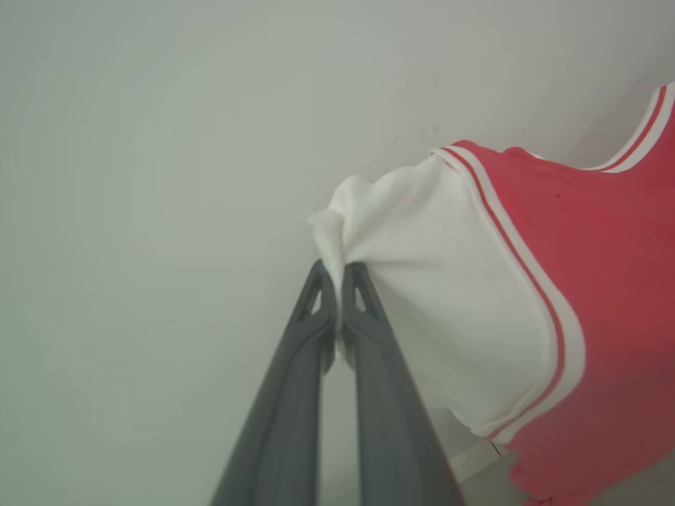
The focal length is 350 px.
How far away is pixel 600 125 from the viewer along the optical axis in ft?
0.905

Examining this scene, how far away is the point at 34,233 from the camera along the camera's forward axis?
25.8cm

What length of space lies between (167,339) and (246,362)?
0.244 feet

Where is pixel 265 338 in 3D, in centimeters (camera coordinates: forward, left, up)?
(33.2, 6.7, -8.0)

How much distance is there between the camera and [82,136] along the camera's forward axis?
0.233 m

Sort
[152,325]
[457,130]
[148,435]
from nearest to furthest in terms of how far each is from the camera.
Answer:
[457,130] < [152,325] < [148,435]

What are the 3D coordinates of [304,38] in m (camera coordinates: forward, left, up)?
(0.223, 0.022, 0.143)

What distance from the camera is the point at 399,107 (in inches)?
9.87

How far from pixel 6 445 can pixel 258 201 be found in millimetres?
373

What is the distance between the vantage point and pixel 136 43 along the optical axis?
213mm

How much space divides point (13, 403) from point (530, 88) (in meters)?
0.537

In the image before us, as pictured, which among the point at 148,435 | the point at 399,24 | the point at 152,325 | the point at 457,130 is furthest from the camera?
the point at 148,435

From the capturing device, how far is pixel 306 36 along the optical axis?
0.731 ft

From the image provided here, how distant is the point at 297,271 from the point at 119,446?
278 millimetres

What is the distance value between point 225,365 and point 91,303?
126 millimetres

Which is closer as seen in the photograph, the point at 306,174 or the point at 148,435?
the point at 306,174

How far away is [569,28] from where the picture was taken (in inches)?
9.36

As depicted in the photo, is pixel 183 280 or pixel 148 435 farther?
pixel 148 435

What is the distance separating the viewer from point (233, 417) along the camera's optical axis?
0.375 m

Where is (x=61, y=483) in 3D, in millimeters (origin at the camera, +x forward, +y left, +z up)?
(386, 306, -257)

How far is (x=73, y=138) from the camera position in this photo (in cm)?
23.3

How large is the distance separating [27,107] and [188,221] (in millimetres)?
121
